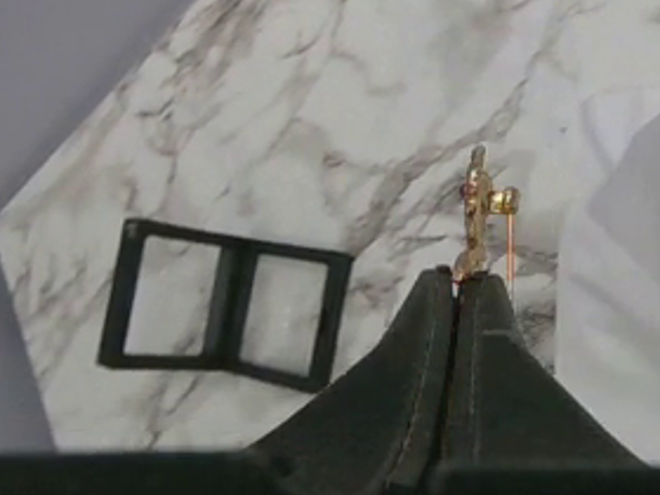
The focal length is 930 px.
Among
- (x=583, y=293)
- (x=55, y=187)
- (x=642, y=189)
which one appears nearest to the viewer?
(x=642, y=189)

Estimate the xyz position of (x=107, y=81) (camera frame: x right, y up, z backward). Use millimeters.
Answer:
(-137, 106, -610)

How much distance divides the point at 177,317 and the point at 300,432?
458 millimetres

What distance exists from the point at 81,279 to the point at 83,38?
0.145 metres

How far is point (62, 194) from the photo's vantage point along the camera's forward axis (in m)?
0.623

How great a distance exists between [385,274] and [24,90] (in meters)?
0.275

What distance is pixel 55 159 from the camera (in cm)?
63.5

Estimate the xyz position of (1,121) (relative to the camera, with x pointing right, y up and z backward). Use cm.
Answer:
(-19.8, 7.9, -60.5)

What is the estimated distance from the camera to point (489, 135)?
1.384ft

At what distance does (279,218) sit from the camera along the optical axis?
49.9cm

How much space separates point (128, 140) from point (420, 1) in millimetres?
219

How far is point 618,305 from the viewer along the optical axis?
0.359 m

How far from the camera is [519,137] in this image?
41.1 centimetres

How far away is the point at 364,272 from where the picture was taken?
1.504 ft

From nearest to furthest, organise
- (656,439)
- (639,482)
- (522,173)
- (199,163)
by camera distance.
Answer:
(639,482), (656,439), (522,173), (199,163)

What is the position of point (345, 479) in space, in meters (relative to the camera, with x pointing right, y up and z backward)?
(0.001, -0.018, -0.073)

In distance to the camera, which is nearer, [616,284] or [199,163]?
[616,284]

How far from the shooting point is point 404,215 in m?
0.448

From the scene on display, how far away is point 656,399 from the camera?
353 millimetres

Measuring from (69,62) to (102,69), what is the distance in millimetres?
22

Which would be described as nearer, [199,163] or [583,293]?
[583,293]

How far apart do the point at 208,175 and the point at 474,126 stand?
0.175 metres

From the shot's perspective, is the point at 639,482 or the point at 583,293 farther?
the point at 583,293
